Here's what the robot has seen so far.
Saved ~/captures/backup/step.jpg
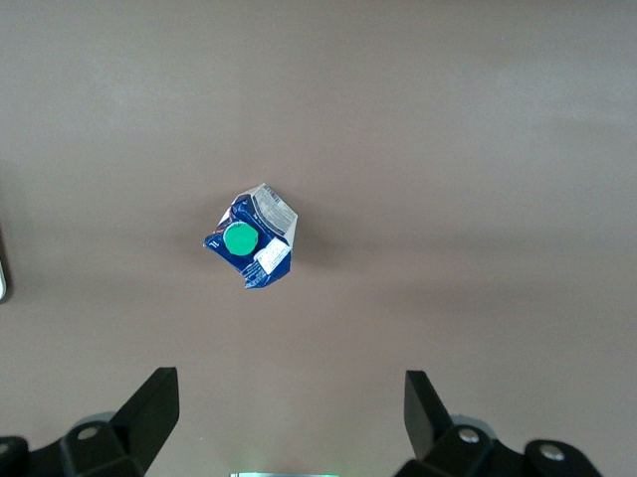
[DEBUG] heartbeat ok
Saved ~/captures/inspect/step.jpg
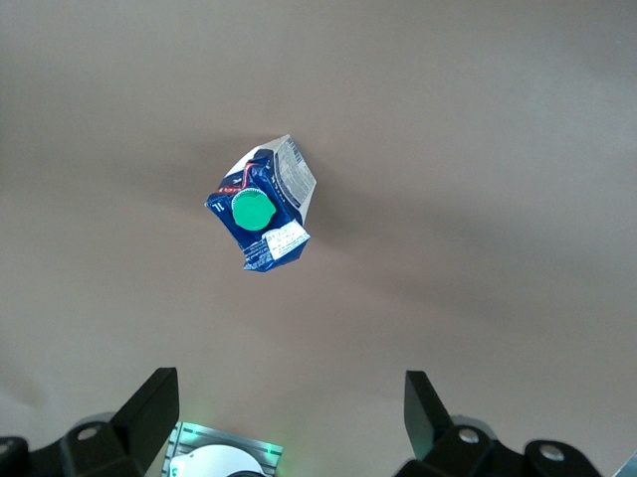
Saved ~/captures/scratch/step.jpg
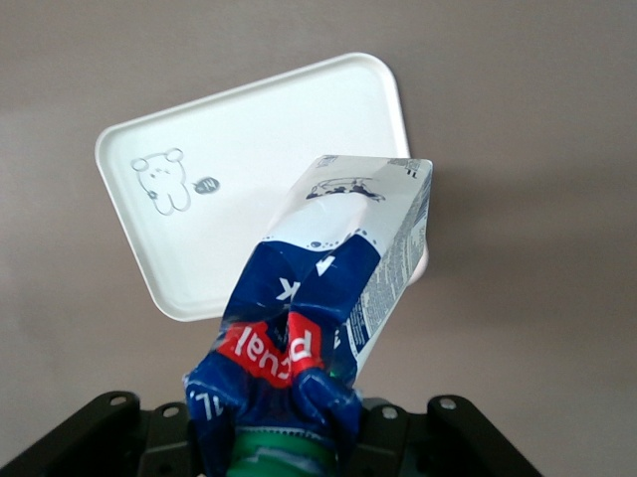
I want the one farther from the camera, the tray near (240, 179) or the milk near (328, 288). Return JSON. {"answer": "tray"}
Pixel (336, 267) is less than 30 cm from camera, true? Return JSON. {"answer": true}
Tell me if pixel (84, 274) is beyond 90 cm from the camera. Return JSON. {"answer": false}
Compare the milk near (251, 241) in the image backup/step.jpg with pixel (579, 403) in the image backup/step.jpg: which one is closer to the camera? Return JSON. {"answer": "milk near (251, 241) in the image backup/step.jpg"}
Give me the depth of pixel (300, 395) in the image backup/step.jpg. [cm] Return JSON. {"answer_cm": 64.6}
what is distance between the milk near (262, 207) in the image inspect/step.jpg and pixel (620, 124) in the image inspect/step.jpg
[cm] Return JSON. {"answer_cm": 44.8}
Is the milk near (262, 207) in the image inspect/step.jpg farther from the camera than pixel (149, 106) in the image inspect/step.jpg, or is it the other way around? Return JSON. {"answer": "pixel (149, 106) in the image inspect/step.jpg"}
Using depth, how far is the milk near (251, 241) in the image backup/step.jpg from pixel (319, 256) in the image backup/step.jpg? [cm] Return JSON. {"answer_cm": 21.8}
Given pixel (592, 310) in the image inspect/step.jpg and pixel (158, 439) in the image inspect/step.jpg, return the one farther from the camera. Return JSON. {"answer": "pixel (592, 310) in the image inspect/step.jpg"}
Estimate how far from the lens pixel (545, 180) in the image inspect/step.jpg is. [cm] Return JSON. {"answer_cm": 48.5}
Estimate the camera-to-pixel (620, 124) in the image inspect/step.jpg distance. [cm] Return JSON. {"answer_cm": 45.8}
